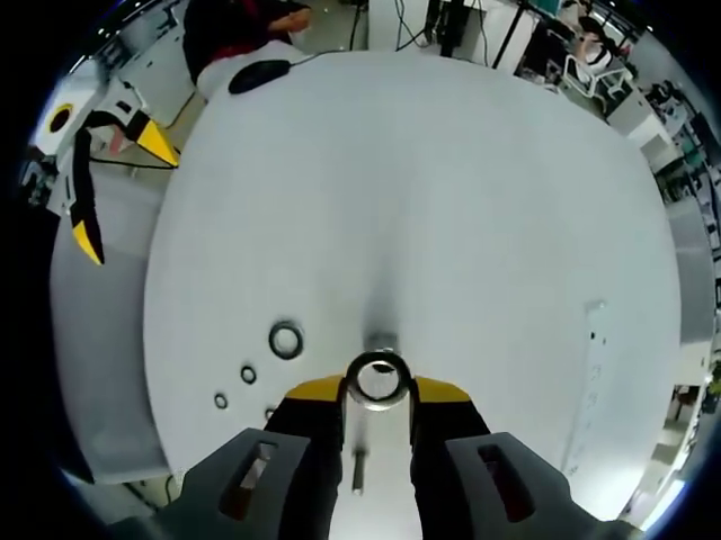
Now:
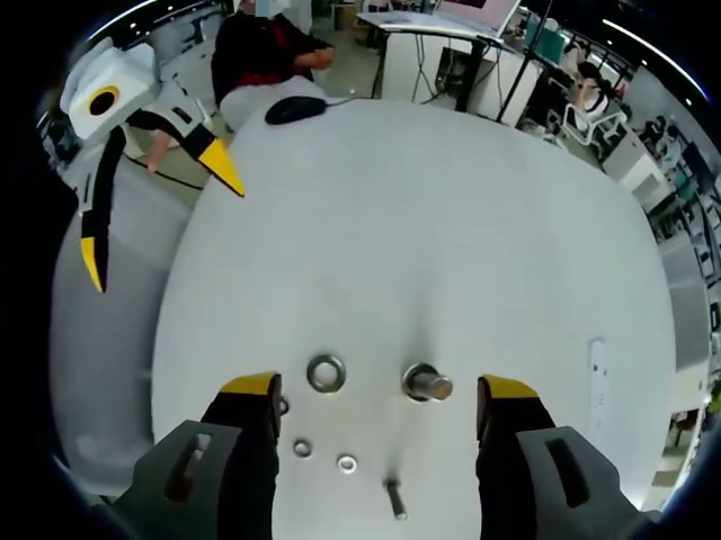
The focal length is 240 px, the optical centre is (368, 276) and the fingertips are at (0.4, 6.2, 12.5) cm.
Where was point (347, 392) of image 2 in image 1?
[308, 357]
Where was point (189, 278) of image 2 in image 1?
[165, 262]
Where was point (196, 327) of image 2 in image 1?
[174, 309]
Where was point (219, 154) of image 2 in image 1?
[154, 135]
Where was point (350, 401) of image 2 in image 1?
[312, 366]
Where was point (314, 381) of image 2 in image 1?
[276, 347]
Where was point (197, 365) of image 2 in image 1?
[179, 345]
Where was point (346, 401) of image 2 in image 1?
[307, 366]
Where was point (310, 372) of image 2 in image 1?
[272, 339]
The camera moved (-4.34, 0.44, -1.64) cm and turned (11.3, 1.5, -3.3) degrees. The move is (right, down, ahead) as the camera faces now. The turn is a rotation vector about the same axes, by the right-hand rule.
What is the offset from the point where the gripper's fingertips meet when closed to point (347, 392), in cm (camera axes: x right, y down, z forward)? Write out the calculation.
Same point in image 1: (308, 357)
Lens distortion: small
Without the rotation = (308, 357) rotated by (-11.3, -1.5, 3.3) degrees = (289, 411)
Parallax in x = 289 - 347 = -58 px
Pixels from centre = 289 - 368 = -79 px
Depth = (focal length * move right - pixels from centre * move ahead) / parallax = (240 * (-4.34) - (-79) * (-1.64)) / (-58) = (-1041.6 - 129.56) / (-58) = -1171.16 / (-58) = 20.2 cm
Right of the camera ≈ -2.0 cm
Down from the camera ≈ 10.7 cm
From the fingertips = (right, down, depth) - fingertips = (-2.0, 10.7, 20.2) - (0.4, 6.2, 12.5) = (-2.4, 4.5, 7.7) cm
Between the fingers? no
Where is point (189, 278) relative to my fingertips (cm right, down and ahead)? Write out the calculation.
Same point in image 1: (165, 262)
Lens distortion: too large to triangulate
Depth by eye ≈ 23.0 cm
Right of the camera ≈ -21.5 cm
Down from the camera ≈ 0.3 cm
From the fingertips = (right, down, depth) - fingertips = (-21.5, 0.3, 23.0) - (0.4, 6.2, 12.5) = (-21.9, -5.9, 10.5) cm
Between the fingers? no
